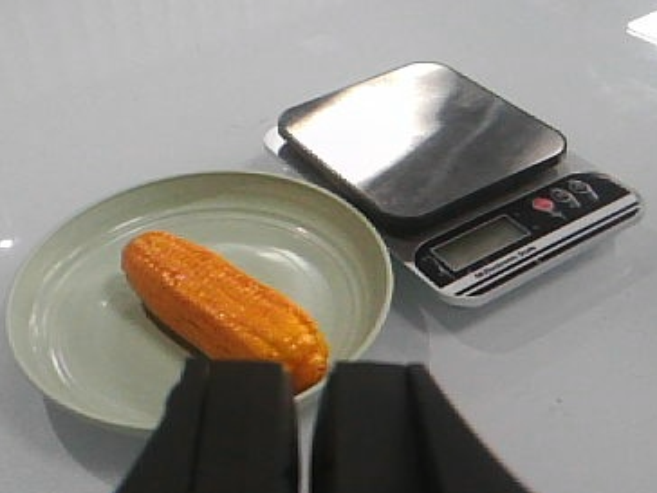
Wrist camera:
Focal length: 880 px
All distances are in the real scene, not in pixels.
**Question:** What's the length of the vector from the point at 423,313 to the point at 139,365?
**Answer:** 0.150m

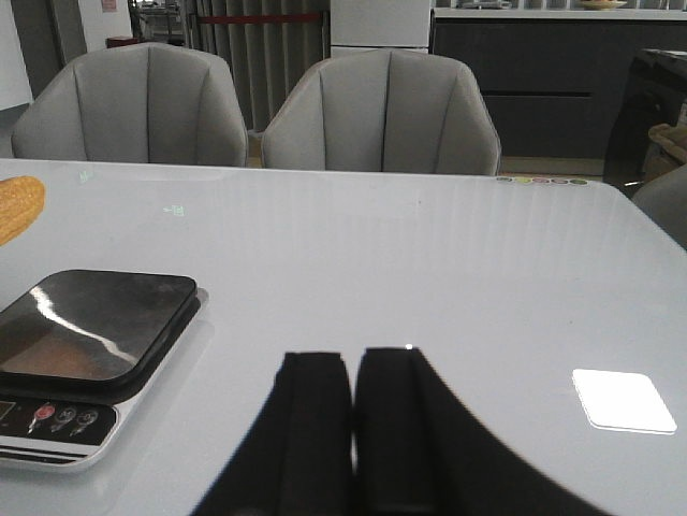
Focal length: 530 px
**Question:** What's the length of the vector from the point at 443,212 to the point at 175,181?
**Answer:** 0.416m

